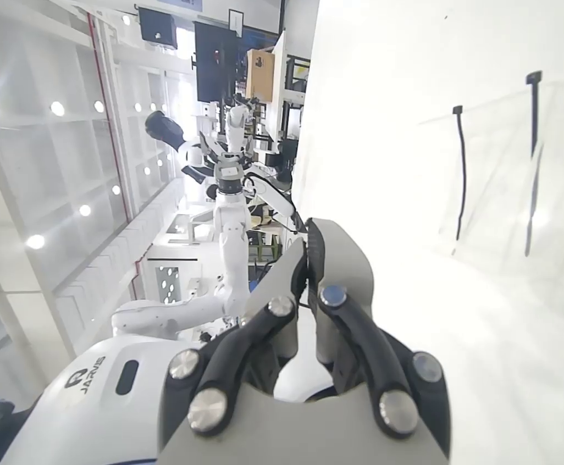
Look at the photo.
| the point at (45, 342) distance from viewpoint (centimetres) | 384.6 |
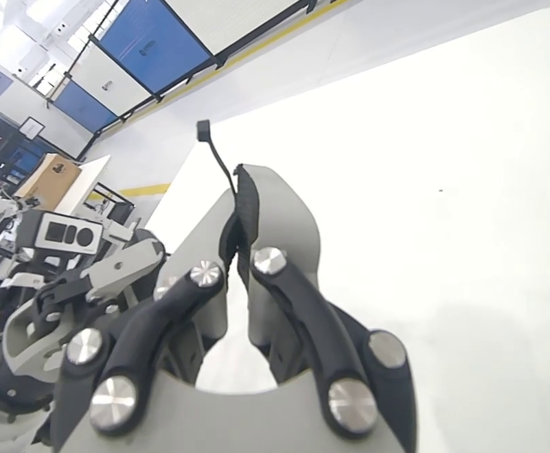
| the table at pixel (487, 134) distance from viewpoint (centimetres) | 28.4 |
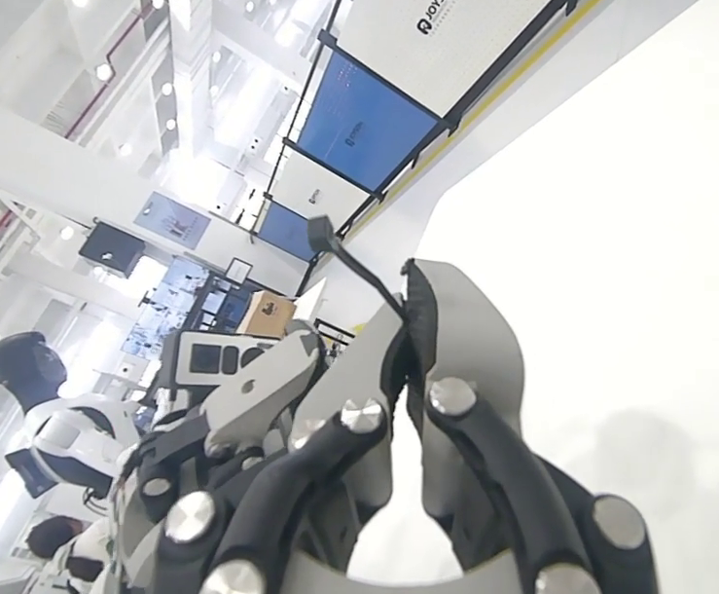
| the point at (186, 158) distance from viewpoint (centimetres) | 574.5 |
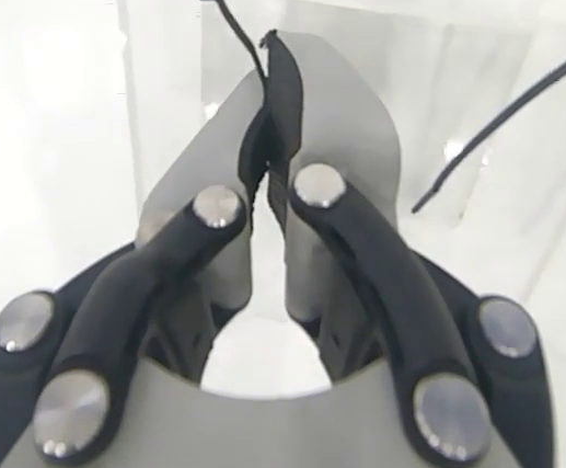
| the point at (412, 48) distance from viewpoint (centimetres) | 11.8 |
